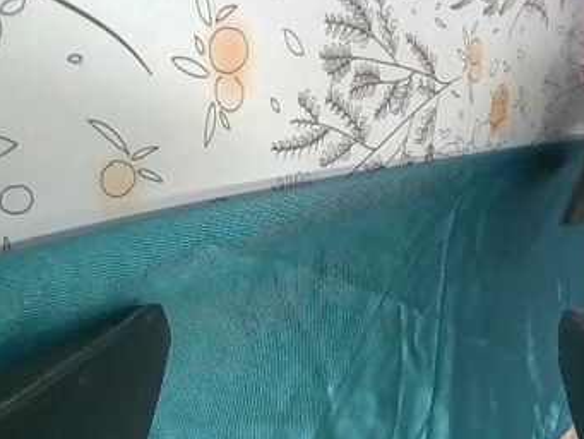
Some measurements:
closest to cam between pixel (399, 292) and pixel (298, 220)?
The closer one is pixel (298, 220).

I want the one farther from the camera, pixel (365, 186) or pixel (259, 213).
pixel (365, 186)

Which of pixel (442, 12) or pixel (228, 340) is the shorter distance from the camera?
That would be pixel (228, 340).

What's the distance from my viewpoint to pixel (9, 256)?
Its depth is about 0.130 m.

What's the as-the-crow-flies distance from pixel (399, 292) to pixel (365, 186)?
I'd say 0.051 m.

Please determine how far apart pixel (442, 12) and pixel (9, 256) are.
That's roughly 0.175 m.

